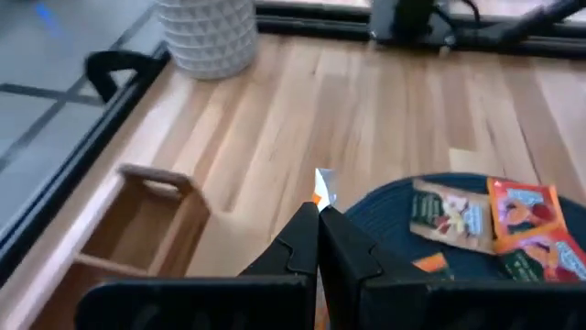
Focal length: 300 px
From the lens, the point at [251, 155] is about 0.349 metres away.
The point at [366, 218] has a depth from the camera of 0.294 metres.
Weighing the point at [369, 284] against the point at [259, 143] for camera distance, the nearer is the point at [369, 284].
